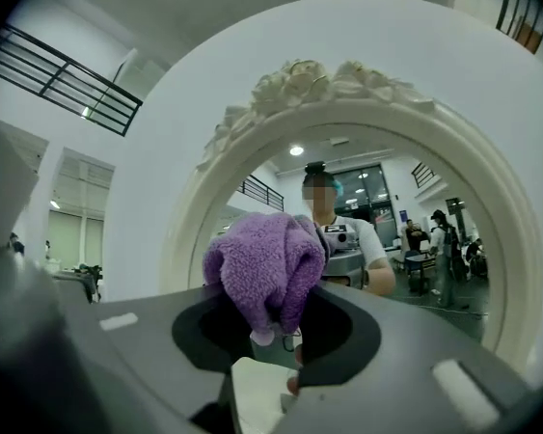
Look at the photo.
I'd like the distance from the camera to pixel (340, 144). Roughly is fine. Roughly 177 inches from the viewpoint.
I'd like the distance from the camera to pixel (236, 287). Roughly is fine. Roughly 3 inches from the viewpoint.
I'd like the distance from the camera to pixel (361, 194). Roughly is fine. Roughly 202 inches from the viewpoint.
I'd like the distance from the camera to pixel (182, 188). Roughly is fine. Roughly 9 inches from the viewpoint.
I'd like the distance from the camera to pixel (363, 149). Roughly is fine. Roughly 181 inches from the viewpoint.
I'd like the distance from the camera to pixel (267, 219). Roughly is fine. Roughly 4 inches from the viewpoint.
